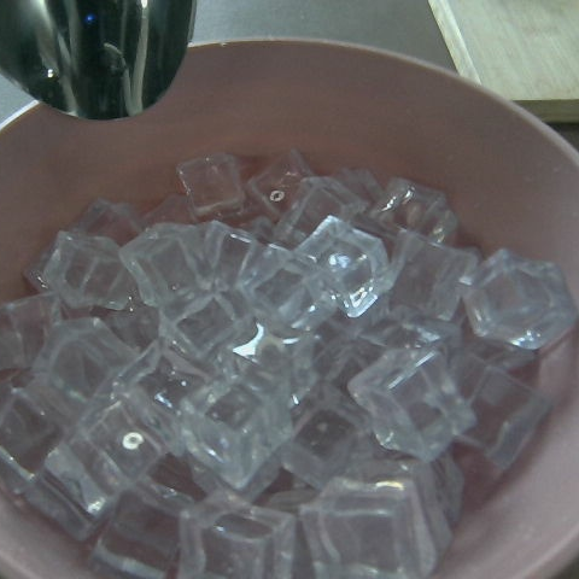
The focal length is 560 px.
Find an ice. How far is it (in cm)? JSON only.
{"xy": [518, 300], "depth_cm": 18.4}
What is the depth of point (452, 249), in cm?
20.0
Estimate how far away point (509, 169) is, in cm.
19.7
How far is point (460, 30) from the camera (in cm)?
36.0
